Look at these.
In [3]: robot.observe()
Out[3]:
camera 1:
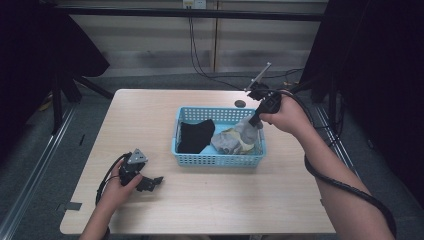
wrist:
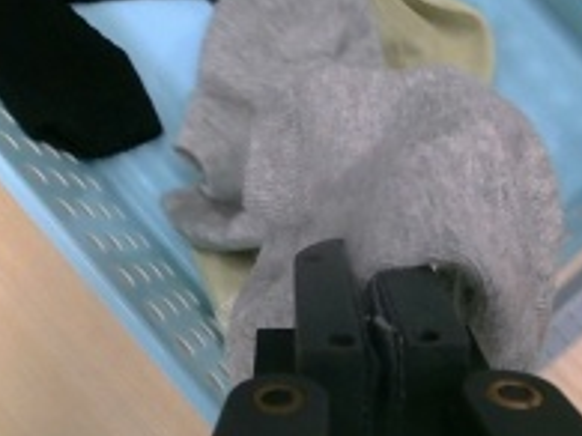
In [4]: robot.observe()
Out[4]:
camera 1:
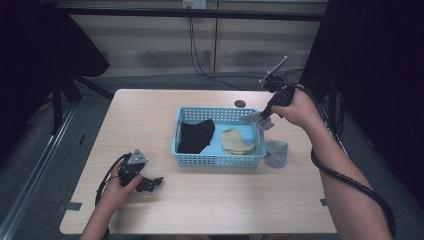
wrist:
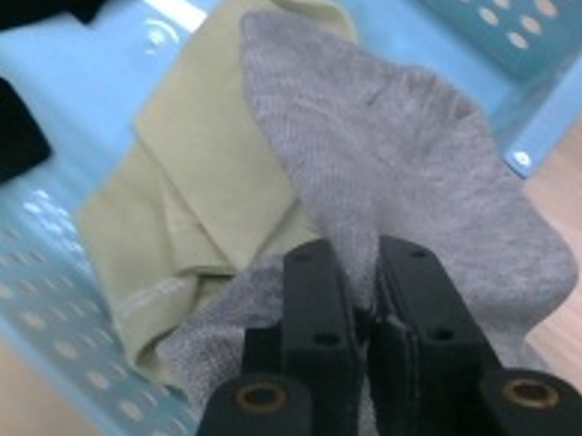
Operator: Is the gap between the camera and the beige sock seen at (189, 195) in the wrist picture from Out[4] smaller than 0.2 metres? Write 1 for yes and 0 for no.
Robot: 0
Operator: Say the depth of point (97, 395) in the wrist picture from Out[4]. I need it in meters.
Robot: The image puts point (97, 395) in the wrist picture from Out[4] at a depth of 0.207 metres.
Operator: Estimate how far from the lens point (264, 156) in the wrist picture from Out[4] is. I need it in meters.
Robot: The range from the camera to point (264, 156) in the wrist picture from Out[4] is 0.273 metres.
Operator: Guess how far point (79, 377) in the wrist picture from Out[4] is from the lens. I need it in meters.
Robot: The camera's distance to point (79, 377) in the wrist picture from Out[4] comes out to 0.208 metres.
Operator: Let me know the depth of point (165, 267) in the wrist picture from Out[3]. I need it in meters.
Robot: Relative to the camera, point (165, 267) in the wrist picture from Out[3] sits at a depth of 0.261 metres.
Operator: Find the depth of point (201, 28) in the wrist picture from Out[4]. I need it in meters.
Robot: Point (201, 28) in the wrist picture from Out[4] is at a depth of 0.289 metres.
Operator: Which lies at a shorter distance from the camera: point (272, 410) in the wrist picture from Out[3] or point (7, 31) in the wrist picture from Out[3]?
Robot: In the comparison between point (272, 410) in the wrist picture from Out[3] and point (7, 31) in the wrist picture from Out[3], the closer to the camera is point (272, 410) in the wrist picture from Out[3].
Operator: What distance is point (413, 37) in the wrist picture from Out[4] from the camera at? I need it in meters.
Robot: The camera is separated from point (413, 37) in the wrist picture from Out[4] by 0.286 metres.
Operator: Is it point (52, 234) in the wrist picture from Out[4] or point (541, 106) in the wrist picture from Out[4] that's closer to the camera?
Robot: Between point (52, 234) in the wrist picture from Out[4] and point (541, 106) in the wrist picture from Out[4], the one that comes first in depth is point (541, 106) in the wrist picture from Out[4].
